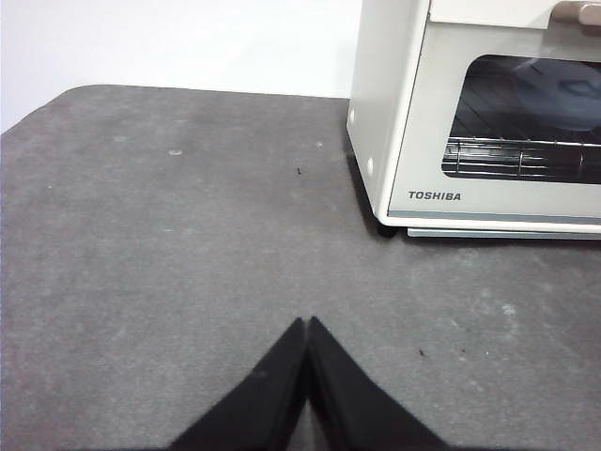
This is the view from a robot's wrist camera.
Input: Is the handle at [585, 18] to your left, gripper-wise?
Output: No.
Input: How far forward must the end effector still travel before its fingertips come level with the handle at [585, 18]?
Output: The forward distance from the fingertips along the gripper's pointing direction to the handle at [585, 18] is 154 millimeters.
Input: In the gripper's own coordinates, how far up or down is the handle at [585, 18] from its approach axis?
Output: In the tool frame, the vertical correction needed to align with the handle at [585, 18] is 96 millimeters up.
